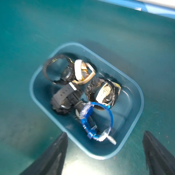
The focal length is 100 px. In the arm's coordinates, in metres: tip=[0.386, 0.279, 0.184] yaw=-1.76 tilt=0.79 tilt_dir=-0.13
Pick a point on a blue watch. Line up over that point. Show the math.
Blue watch: at (98, 119)
Spot straight below the gripper: (108, 129)
Offset right in the picture ≈ -0.028 m
Offset up in the picture ≈ 0.019 m
Picture right, in the arm's axes = (cos(yaw), sin(yaw)) = (cos(-1.76), sin(-1.76)) = (-0.188, -0.982)
Picture up, in the arm's axes = (-sin(yaw), cos(yaw)) = (0.982, -0.188)
Move = offset right × picture right + offset up × picture up = -0.028 × (-0.188, -0.982) + 0.019 × (0.982, -0.188) = (0.024, 0.024) m
Target = tip + move = (0.386, 0.279) + (0.024, 0.024) = (0.410, 0.303) m
Length of the move = √(0.024² + 0.024²) = 0.034 m
Lined up before the move (within 0.02 m)? 0.034 ≥ 0.02, so no
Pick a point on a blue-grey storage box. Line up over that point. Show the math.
Blue-grey storage box: at (140, 97)
Spot straight below the gripper: (108, 129)
Offset right in the picture ≈ 0.071 m
Offset up in the picture ≈ 0.062 m
Picture right, in the arm's axes = (cos(yaw), sin(yaw)) = (cos(-1.76), sin(-1.76)) = (-0.188, -0.982)
Picture up, in the arm's axes = (-sin(yaw), cos(yaw)) = (0.982, -0.188)
Move = offset right × picture right + offset up × picture up = 0.071 × (-0.188, -0.982) + 0.062 × (0.982, -0.188) = (0.048, -0.081) m
Target = tip + move = (0.386, 0.279) + (0.048, -0.081) = (0.434, 0.198) m
Length of the move = √(0.048² + (-0.081)²) = 0.094 m
Lined up before the move (within 0.02 m)? 0.094 ≥ 0.02, so no
